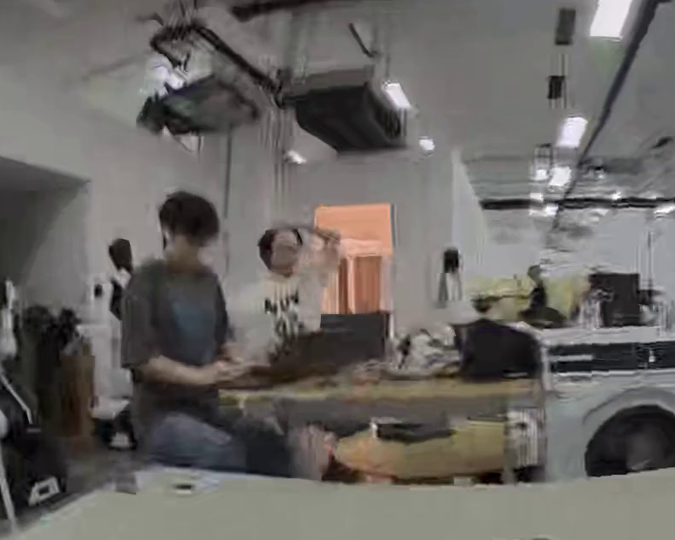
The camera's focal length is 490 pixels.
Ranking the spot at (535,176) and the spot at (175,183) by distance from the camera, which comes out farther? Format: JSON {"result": "spot at (535,176)"}
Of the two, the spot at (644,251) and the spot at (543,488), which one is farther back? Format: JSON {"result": "spot at (644,251)"}
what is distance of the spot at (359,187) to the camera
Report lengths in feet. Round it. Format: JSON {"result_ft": 22}
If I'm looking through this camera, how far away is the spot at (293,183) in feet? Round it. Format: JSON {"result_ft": 23}
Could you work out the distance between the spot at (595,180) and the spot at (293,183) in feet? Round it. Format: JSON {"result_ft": 17}
